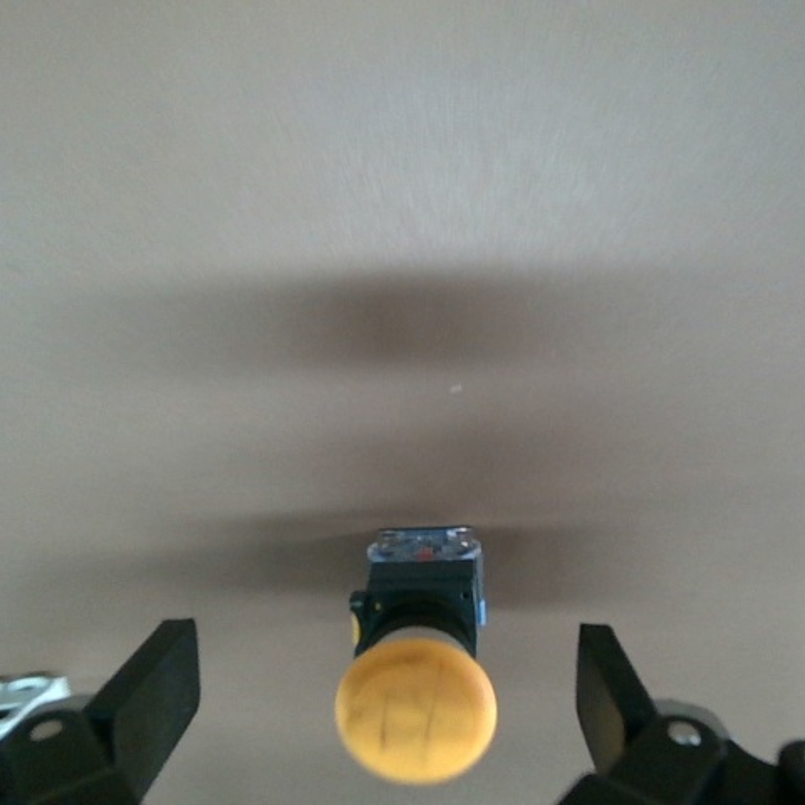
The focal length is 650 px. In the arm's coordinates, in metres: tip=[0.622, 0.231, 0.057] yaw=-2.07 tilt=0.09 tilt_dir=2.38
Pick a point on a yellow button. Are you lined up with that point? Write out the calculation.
Yellow button: pixel (415, 713)
Spot straight below the gripper: (394, 641)
Error right in the image ~ 0.006 m
Error up in the image ~ -0.007 m
Image right, in the arm's axes = (cos(yaw), sin(yaw)) = (cos(-2.07), sin(-2.07)) = (-0.479, -0.878)
Image up, in the arm's axes = (-sin(yaw), cos(yaw)) = (0.878, -0.479)
Move = error right * image right + error up * image up = 0.006 * (-0.479, -0.878) + (-0.007) * (0.878, -0.479) = (-0.009, -0.002) m
Target = tip + move = (0.622, 0.231) + (-0.009, -0.002) = (0.613, 0.229) m
Length of the move = sqrt((-0.009)**2 + (-0.002)**2) = 0.009 m
Lined up (within 0.02 m)? 0.009 < 0.02, so yes
